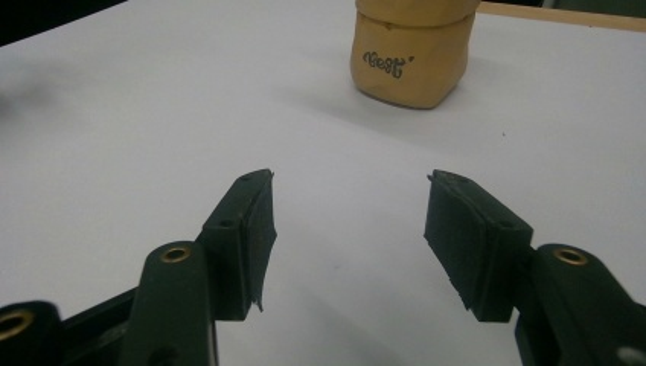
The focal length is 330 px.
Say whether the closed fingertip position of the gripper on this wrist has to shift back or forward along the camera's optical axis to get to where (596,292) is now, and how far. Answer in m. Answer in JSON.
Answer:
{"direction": "back", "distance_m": 0.055}

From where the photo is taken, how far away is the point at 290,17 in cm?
39.8

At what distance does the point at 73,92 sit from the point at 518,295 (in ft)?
1.294

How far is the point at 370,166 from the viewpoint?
0.667 ft

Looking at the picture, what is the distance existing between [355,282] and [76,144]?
0.245 m

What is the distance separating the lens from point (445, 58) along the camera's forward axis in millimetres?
209

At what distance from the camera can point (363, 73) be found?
24.1cm

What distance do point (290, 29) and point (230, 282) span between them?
1.164 feet

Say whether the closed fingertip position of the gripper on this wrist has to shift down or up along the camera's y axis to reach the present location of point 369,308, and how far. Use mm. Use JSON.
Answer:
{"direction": "down", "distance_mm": 48}

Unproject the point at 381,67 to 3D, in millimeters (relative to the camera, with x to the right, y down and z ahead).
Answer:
(40, -78, 224)

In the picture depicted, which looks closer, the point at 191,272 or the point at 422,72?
the point at 191,272

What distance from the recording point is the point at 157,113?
276 mm

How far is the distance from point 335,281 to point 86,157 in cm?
21.1

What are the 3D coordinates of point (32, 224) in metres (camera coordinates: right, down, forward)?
(-0.176, 0.026, 0.200)

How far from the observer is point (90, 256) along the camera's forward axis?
178 millimetres

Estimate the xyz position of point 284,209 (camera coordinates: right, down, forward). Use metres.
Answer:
(-0.022, 0.015, 0.187)

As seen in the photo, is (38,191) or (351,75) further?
(351,75)

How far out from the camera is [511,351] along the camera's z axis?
0.411ft

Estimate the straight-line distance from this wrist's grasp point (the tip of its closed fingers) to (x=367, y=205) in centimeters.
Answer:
7.2

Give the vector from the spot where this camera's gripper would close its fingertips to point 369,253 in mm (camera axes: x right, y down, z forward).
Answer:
(14, 28, 49)

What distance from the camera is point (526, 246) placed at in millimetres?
71

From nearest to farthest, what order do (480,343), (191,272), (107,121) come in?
(191,272) → (480,343) → (107,121)

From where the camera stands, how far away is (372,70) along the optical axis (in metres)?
0.232

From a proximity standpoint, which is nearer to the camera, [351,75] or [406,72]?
[406,72]

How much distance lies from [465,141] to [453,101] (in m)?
0.045

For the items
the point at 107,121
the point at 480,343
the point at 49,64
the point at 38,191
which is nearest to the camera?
the point at 480,343

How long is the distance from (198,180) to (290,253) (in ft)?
0.282
